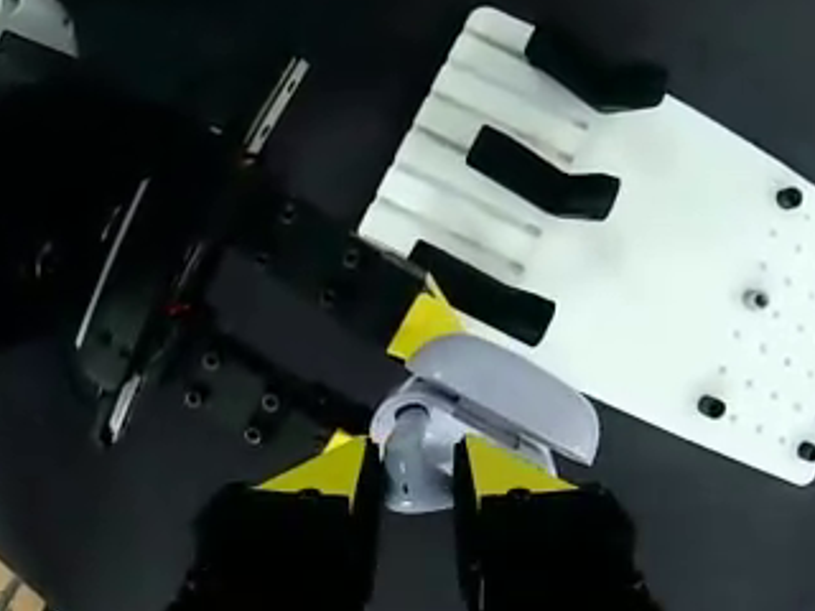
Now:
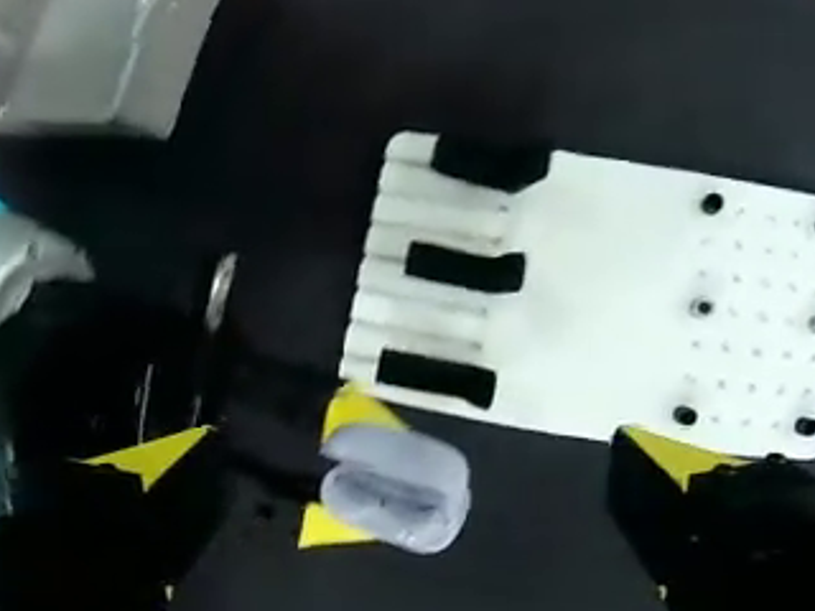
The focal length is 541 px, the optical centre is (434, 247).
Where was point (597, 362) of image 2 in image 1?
[640, 324]
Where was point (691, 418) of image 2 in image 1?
[718, 411]
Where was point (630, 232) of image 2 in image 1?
[705, 197]
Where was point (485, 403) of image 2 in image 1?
[531, 335]
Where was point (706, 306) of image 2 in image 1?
[762, 300]
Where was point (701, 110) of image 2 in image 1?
[794, 103]
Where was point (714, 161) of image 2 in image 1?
[792, 157]
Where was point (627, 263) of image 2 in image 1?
[696, 228]
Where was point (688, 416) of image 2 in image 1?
[716, 407]
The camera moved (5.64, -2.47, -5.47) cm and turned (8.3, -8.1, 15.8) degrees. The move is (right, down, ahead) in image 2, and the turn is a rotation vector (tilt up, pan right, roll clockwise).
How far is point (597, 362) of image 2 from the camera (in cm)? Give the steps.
Same point in image 1: (640, 324)
Lens distortion: too large to triangulate
Depth ~ 28.1 cm
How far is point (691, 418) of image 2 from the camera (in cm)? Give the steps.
Same point in image 1: (718, 411)
Lens distortion: too large to triangulate
Depth ~ 25.8 cm
